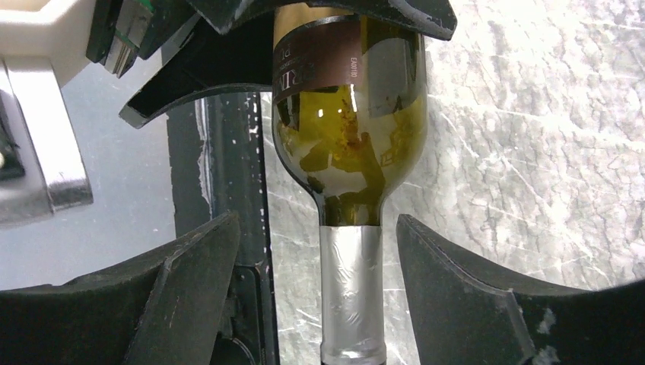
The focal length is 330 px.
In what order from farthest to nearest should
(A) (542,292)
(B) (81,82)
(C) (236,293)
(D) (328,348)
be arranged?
1. (B) (81,82)
2. (C) (236,293)
3. (D) (328,348)
4. (A) (542,292)

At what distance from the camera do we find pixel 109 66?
0.406 ft

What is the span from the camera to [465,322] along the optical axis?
7.4 centimetres

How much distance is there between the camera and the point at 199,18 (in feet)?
0.498

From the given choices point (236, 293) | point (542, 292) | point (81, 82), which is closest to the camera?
point (542, 292)

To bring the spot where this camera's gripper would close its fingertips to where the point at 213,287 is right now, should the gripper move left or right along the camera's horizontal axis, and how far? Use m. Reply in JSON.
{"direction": "left", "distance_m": 0.036}

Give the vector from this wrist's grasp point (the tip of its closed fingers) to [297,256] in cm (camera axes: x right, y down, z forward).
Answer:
(-2.5, 5.4, 17.0)

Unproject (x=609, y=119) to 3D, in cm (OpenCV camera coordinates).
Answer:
(19.9, -4.4, 23.1)

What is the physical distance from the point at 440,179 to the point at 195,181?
25.0 centimetres

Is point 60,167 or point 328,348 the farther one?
point 328,348

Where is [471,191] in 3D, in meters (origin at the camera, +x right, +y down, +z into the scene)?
(0.115, 0.008, 0.263)

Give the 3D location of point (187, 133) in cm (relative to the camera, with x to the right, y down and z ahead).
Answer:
(-15.3, -5.2, 35.7)

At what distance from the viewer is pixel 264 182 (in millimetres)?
330

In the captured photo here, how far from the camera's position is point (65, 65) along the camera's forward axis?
3.92 inches

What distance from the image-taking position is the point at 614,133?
0.230m

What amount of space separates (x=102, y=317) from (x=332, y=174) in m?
0.090

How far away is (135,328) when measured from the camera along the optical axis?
7.2 cm

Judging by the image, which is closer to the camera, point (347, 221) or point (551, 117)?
point (347, 221)

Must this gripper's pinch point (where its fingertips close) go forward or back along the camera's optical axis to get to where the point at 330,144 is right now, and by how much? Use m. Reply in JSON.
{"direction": "back", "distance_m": 0.018}

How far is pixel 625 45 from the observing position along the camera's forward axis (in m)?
0.227

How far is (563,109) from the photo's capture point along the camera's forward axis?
240 millimetres

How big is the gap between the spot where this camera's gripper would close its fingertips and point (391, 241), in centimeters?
15.4

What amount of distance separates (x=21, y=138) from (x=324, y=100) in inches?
3.58

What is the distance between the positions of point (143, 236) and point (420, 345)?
370 mm

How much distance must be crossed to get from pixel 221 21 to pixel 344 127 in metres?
0.064

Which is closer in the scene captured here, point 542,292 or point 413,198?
point 542,292

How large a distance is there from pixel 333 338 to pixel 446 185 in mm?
178
